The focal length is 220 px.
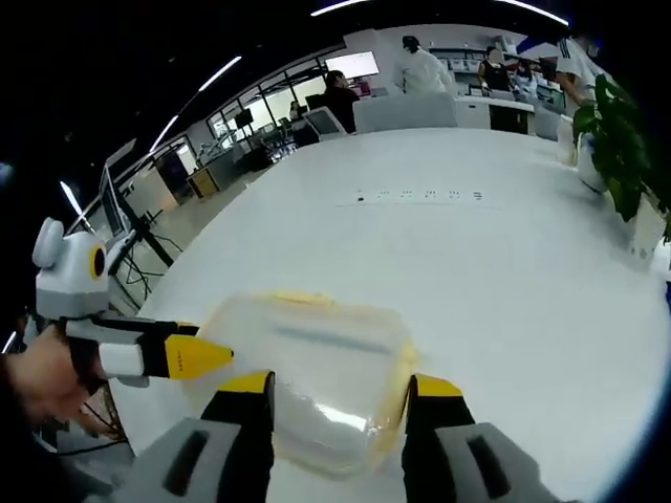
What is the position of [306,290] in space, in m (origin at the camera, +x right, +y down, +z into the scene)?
(-0.038, 0.028, 0.268)

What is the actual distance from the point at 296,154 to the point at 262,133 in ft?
16.269

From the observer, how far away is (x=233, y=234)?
0.470m

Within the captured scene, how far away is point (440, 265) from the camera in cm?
22.9

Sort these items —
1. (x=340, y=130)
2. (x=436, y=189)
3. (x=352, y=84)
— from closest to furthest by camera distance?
(x=436, y=189)
(x=340, y=130)
(x=352, y=84)

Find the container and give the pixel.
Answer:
[304,362]

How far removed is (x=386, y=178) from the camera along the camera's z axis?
416 mm

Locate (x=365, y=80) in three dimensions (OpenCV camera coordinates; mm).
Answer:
(358, -2418, 2055)

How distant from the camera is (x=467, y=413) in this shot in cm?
6.4

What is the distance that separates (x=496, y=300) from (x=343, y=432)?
0.598 ft

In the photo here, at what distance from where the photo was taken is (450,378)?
0.480 feet

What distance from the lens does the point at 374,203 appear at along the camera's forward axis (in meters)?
0.360

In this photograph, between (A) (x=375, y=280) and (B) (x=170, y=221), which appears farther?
(B) (x=170, y=221)

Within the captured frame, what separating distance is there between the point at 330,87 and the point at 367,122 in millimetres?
1423

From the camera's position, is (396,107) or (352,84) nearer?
(396,107)

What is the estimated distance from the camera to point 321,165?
618mm

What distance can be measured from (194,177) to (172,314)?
538.8 centimetres

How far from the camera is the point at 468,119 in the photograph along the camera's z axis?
64.86 inches
